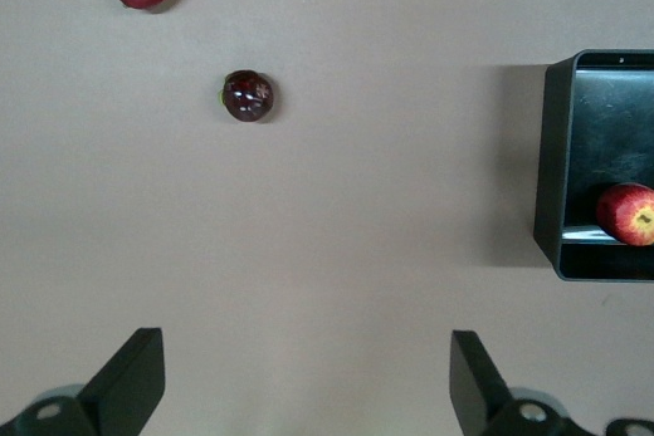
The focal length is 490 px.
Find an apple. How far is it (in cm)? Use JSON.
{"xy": [633, 212], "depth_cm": 53.9}
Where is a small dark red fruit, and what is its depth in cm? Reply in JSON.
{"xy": [248, 96], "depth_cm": 55.9}
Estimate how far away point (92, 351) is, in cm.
68.1
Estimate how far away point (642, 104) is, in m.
0.58
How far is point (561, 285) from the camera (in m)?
0.62
